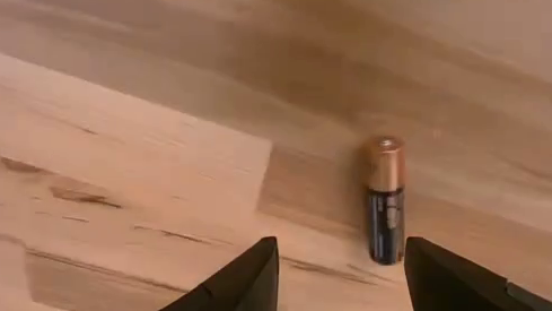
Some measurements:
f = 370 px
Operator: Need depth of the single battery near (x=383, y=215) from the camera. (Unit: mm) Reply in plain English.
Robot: The distance between the lens and the single battery near (x=383, y=215) is 138 millimeters.
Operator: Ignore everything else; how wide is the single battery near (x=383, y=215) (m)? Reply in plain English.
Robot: The width of the single battery near (x=383, y=215) is 0.013 meters.
